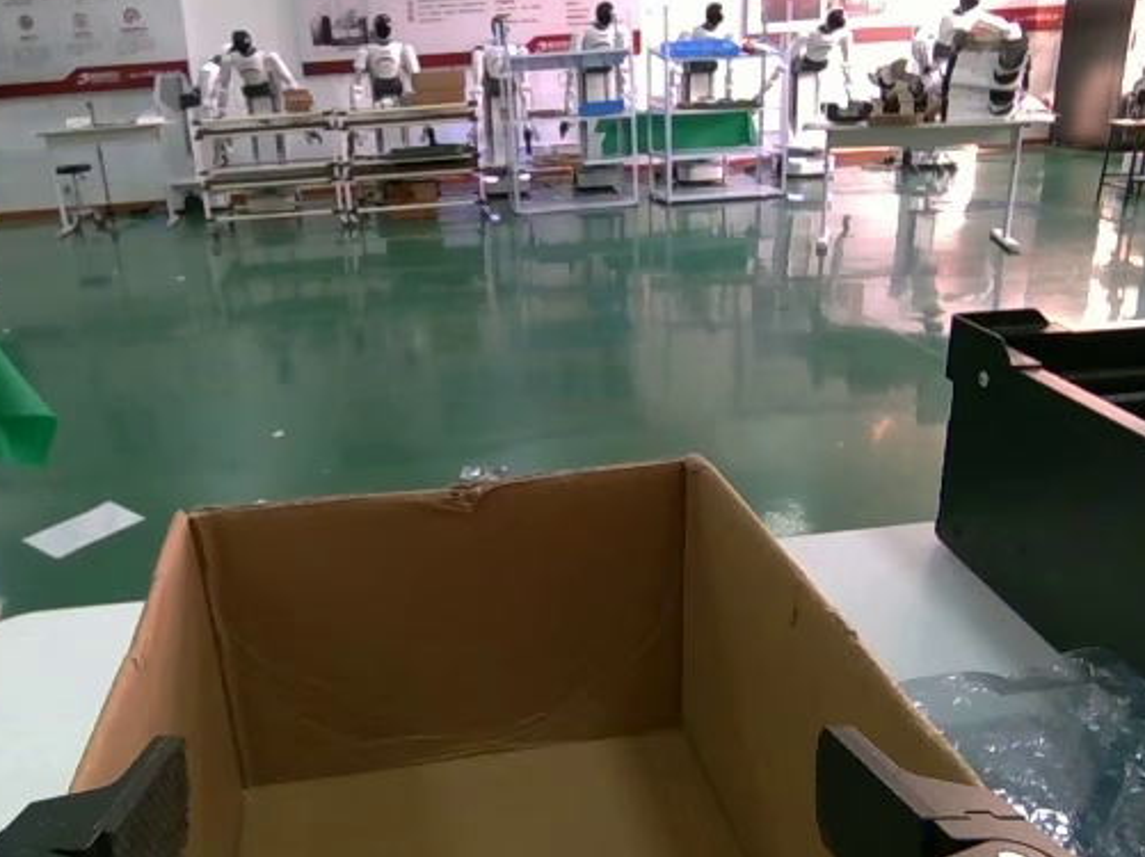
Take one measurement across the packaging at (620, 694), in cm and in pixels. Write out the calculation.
True size ≈ 24.7 cm
Endpoints: (107, 700), (898, 691)
Size in the image = sqrt((898 - 107)^2 + (700 - 691)^2) = 791 px
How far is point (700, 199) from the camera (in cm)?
648.8
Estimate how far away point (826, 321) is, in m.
3.958
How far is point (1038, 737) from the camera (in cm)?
43.4
